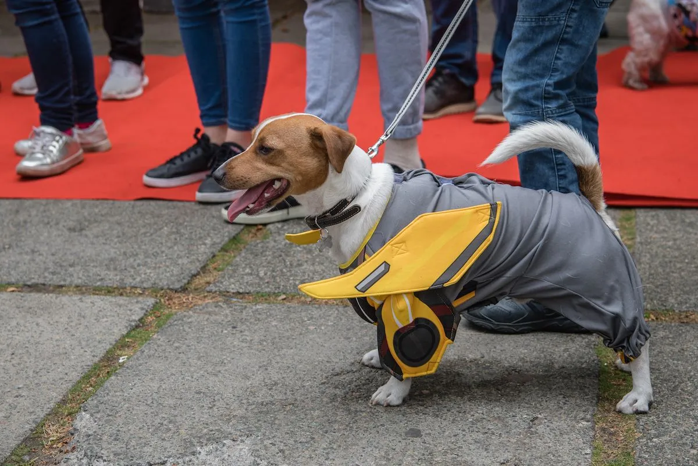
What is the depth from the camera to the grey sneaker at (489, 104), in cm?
412.9
